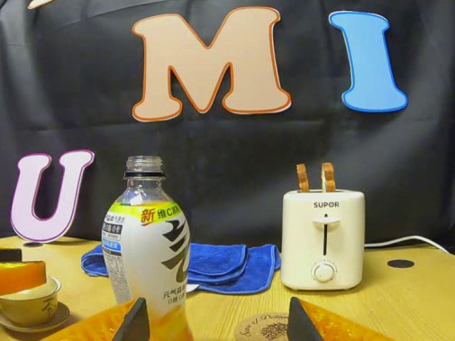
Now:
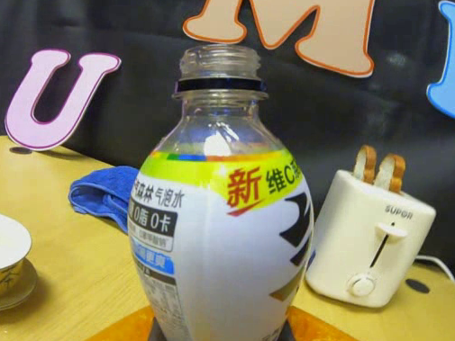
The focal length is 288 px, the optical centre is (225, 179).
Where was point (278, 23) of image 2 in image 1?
[204, 88]
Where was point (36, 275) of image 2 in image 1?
[69, 312]
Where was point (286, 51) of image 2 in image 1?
[217, 110]
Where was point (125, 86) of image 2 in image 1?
[103, 174]
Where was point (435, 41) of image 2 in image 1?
[336, 53]
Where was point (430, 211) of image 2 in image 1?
[357, 195]
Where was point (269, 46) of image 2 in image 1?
[202, 110]
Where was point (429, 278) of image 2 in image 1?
[415, 254]
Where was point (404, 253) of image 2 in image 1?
[348, 234]
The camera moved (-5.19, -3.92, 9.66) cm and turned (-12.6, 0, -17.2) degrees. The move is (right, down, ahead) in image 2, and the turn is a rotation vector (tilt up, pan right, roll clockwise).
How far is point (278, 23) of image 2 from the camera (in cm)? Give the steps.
Match in image 1: (204, 88)
Lens distortion: too large to triangulate
Depth ≈ 40.0 cm
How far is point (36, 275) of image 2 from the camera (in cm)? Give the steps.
Match in image 1: (69, 312)
Lens distortion: too large to triangulate
Depth ≈ 20.4 cm
